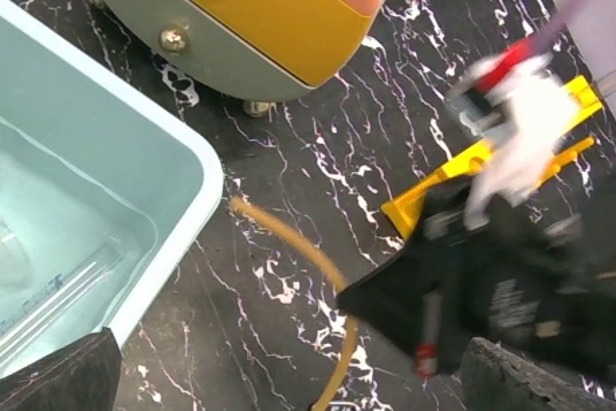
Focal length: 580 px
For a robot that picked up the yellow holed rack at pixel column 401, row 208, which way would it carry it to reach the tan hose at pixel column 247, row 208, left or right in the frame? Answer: left
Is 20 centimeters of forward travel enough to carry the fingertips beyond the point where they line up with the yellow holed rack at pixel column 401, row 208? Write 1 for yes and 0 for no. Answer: 0
